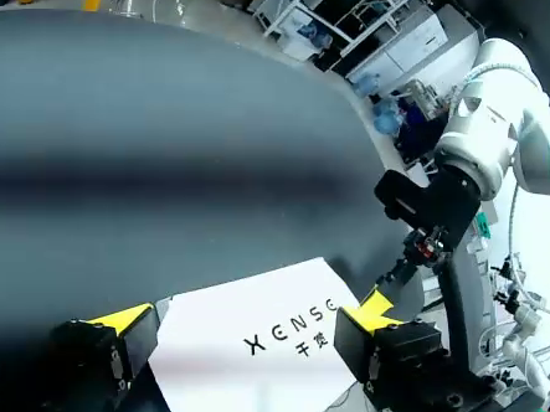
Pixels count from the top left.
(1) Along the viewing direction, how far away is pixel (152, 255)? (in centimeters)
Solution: 22.3 centimeters.
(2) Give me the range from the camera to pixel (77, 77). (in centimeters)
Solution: 23.4 centimeters.
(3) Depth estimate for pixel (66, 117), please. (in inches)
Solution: 8.3 inches.
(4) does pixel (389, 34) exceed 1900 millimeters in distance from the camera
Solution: Yes.
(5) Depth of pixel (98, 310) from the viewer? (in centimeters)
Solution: 17.0 centimeters.
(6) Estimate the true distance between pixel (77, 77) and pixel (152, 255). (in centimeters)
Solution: 25.2 centimeters.
